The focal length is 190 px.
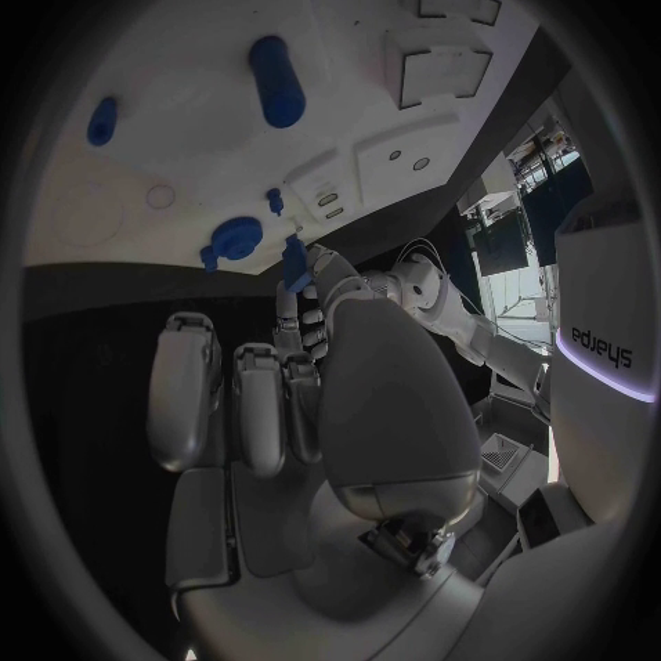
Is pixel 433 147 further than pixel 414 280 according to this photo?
No

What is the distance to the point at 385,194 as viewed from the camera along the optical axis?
0.760ft

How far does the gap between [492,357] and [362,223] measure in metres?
0.448

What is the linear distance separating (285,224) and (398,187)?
0.537 ft

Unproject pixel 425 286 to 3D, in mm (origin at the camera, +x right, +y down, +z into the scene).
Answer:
(160, -59, 286)

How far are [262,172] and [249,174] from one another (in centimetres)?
1.1

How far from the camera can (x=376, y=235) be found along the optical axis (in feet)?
1.397

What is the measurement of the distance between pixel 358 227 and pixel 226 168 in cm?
28.1

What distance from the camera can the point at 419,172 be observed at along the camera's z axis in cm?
19.1

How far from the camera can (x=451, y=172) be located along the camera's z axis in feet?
0.691

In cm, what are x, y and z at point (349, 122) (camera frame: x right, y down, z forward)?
(1.5, -13.1, 11.0)

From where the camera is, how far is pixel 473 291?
3.810 ft

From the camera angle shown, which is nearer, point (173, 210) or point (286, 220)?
point (173, 210)

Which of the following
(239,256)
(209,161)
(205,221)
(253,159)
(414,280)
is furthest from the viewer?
(414,280)

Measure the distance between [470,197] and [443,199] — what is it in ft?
3.800

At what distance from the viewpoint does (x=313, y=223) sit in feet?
0.844

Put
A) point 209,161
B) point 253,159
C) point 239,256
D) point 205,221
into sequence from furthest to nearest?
point 239,256 > point 205,221 > point 253,159 > point 209,161

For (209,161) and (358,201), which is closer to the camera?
(209,161)

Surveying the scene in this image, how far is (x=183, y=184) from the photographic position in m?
0.094

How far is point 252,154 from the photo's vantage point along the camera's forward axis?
106mm

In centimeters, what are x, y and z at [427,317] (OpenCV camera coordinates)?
(20.1, -2.1, 35.2)

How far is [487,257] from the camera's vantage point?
1177mm

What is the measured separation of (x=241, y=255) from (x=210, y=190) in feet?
0.296
